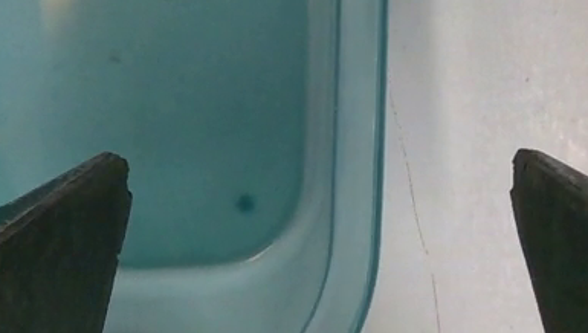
Seen from the camera, pixel 121,318 lies at a depth of 29.8 centimetres.
Seen from the camera, pixel 542,200 lies at a depth of 13.0 centimetres.
Seen from the camera, pixel 103,197 lies at a depth of 13.4 centimetres.
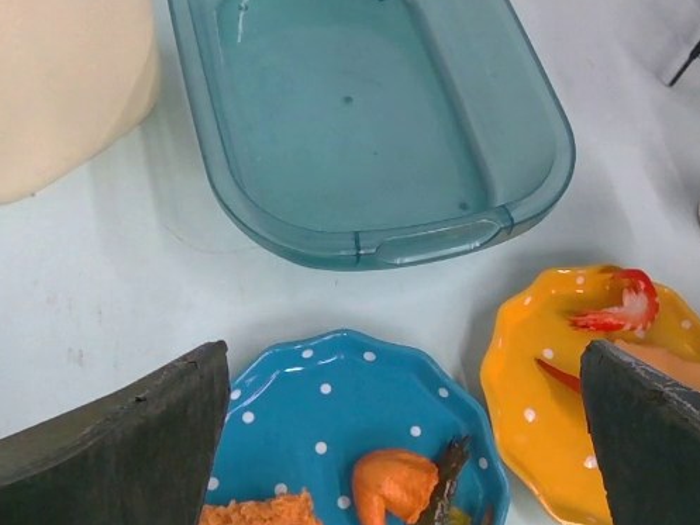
Seen from the camera, pixel 614,130 lies at a depth of 53.6 centimetres.
Seen from the camera, pixel 80,123 lies at a depth of 42.3 centimetres.
Seen from the camera, pixel 378,31 lies at a depth of 55.7 centimetres.
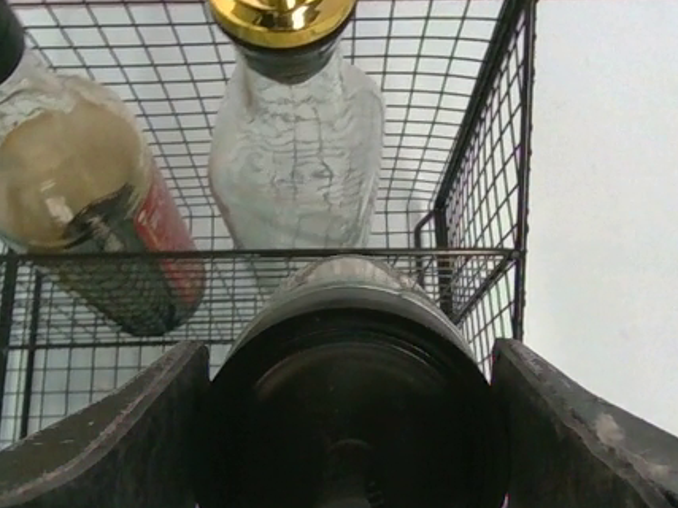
Seen from the camera, pixel 150,291 lies at a depth of 31.9 centimetres.
Seen from the camera, pixel 318,246 lies at a depth of 24.2 centimetres.
Seen from the camera, pixel 178,492 lies at a depth of 11.7 centimetres.
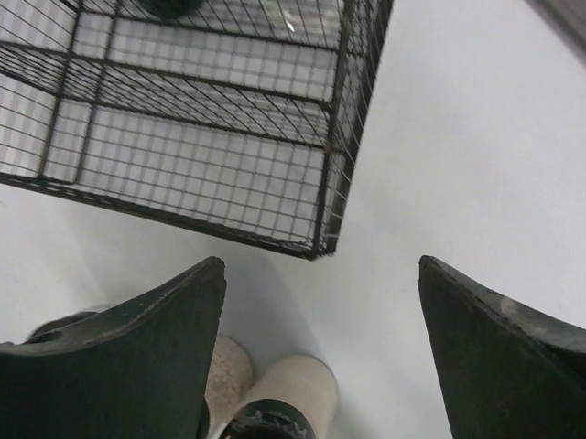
Seen from the camera, pixel 544,334 lies at a depth of 7.3 centimetres.
Seen from the camera, pixel 555,58 lies at a depth of 28.9 centimetres.
Seen from the camera, pixel 574,343 lies at a depth of 6.5 centimetres.
